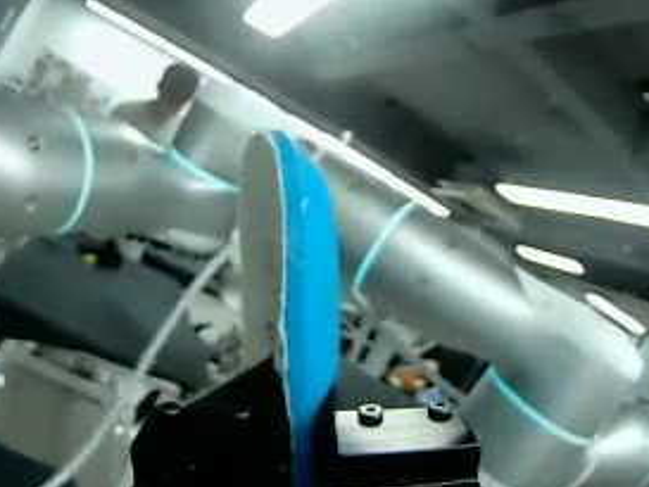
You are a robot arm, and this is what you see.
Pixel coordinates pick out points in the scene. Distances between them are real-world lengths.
* **Euclidean distance the point at (326, 117) to the point at (139, 336):** 3.69 meters
* **the point at (139, 336) observed depth:** 1.53 meters
* **nearest pick (the point at (79, 286), the point at (521, 55)):** the point at (79, 286)
* **closer to camera (the point at (616, 127) vs the point at (65, 70)):** the point at (616, 127)
